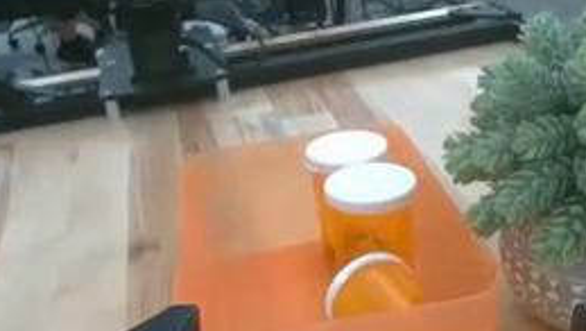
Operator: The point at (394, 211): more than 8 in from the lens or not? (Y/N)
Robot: Y
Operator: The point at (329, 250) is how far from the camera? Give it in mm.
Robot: It's about 374 mm away.
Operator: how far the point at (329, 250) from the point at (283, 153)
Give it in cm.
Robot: I get 7 cm.
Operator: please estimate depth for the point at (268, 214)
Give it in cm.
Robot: 43 cm or so.
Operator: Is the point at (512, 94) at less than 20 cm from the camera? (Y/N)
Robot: N
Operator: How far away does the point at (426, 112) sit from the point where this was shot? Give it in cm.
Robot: I'd estimate 63 cm.
